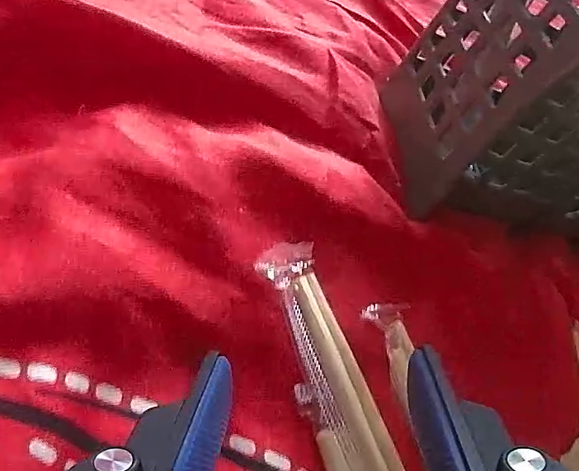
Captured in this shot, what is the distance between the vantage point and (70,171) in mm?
120

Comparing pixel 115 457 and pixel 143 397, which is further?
pixel 143 397

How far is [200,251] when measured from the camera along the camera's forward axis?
0.129 meters

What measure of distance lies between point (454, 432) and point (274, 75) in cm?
12.6

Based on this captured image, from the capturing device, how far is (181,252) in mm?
126

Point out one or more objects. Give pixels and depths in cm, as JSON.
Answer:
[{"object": "black lattice basket", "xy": [562, 94], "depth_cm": 13.3}]

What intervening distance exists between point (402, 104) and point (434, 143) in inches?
1.14

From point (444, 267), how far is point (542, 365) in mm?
54

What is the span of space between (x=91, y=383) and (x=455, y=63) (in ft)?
0.504

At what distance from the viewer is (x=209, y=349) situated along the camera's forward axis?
0.119 m

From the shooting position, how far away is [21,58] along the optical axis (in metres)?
0.126

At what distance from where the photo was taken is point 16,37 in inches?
4.95

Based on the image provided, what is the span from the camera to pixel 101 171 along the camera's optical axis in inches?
4.87

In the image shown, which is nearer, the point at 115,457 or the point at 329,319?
the point at 115,457

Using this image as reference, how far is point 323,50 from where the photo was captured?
182 mm

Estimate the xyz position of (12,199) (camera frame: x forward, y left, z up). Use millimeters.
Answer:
(111, 68, 9)

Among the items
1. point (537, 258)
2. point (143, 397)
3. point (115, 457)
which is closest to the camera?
point (115, 457)

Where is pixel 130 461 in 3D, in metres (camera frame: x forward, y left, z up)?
(0.075, 0.026, -0.037)
